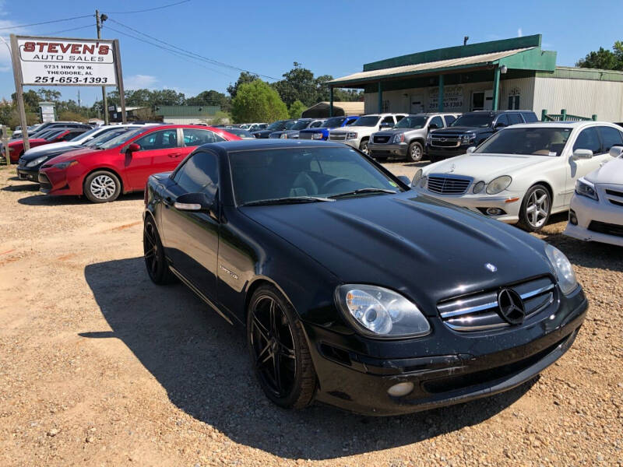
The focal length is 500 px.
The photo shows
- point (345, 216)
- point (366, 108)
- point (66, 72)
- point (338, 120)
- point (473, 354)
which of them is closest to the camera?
point (473, 354)

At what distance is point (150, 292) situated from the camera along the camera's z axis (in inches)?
197

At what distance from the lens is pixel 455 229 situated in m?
3.20

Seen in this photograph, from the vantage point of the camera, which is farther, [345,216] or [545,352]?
[345,216]

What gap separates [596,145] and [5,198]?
38.9 feet

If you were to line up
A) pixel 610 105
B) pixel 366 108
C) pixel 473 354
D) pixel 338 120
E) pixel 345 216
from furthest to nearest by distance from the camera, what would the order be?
pixel 366 108, pixel 610 105, pixel 338 120, pixel 345 216, pixel 473 354

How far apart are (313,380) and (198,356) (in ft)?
4.28

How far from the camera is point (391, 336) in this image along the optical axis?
7.77 feet

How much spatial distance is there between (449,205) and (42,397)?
10.4 ft

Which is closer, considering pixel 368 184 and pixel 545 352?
pixel 545 352

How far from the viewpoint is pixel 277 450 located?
2.58m

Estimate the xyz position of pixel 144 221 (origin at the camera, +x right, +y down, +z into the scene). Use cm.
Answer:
(-179, -13, 535)

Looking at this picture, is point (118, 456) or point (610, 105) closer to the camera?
point (118, 456)

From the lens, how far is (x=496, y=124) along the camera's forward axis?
15547 mm

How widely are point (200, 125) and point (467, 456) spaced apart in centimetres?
1022

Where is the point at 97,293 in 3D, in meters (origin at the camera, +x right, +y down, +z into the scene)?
(-2.15, 0.61, 5.02)

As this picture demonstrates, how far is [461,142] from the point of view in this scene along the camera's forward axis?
14875 mm

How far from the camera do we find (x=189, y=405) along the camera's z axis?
2.99m

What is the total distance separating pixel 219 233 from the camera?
351 cm

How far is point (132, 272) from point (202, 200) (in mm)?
2458

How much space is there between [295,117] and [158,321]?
234 feet

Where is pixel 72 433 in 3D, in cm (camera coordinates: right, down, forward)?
(-132, 111, 275)

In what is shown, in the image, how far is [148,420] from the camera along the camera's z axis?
2.85m
